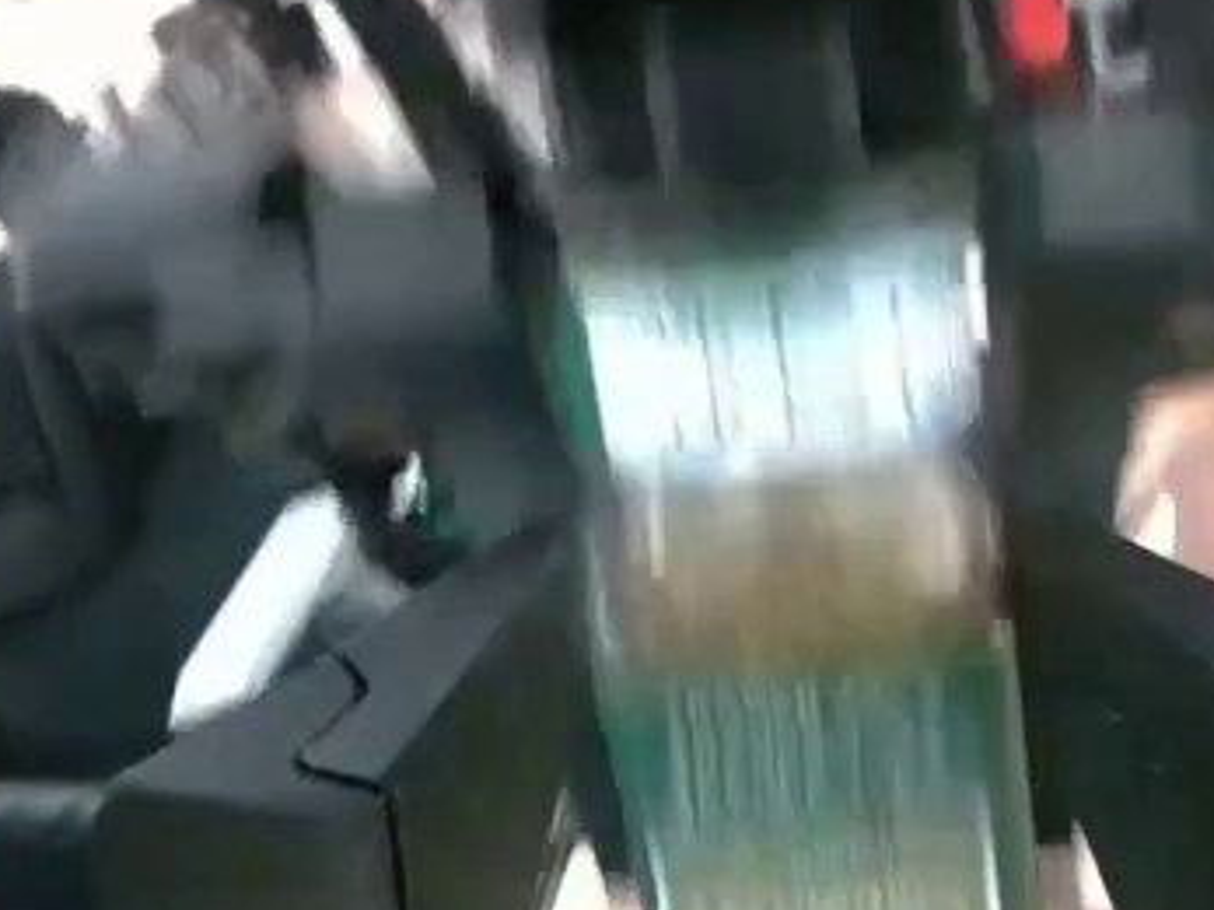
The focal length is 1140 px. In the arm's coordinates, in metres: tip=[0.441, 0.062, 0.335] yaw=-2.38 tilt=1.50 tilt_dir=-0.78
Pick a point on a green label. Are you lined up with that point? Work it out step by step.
Green label: at (781, 596)
Going straight down, the gripper lands at: (793, 553)
Error right in the picture: about 0.000 m
Error up in the picture: about -0.011 m
Picture right, in the arm's axes = (cos(yaw), sin(yaw)) = (cos(-2.38), sin(-2.38)) = (-0.724, -0.690)
Picture up, in the arm's axes = (-sin(yaw), cos(yaw)) = (0.690, -0.724)
Move = error right * picture right + error up * picture up = 0.000 * (-0.724, -0.690) + (-0.011) * (0.690, -0.724) = (-0.008, 0.008) m
Target = tip + move = (0.441, 0.062) + (-0.008, 0.008) = (0.433, 0.070) m
Length of the move = sqrt((-0.008)^2 + 0.008^2) = 0.011 m
Lined up (within 0.02 m)? 0.011 < 0.02, so yes
